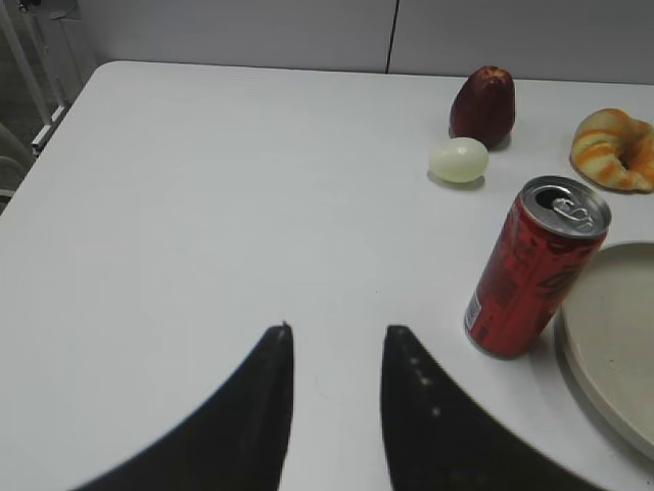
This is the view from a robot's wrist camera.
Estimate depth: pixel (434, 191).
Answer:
49.4 cm.
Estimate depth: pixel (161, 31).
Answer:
62.3 cm.
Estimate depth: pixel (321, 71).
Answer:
65.6 cm.
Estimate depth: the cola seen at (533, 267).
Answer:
30.1 cm.
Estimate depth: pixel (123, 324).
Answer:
37.8 cm.
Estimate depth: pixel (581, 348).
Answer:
36.6 cm.
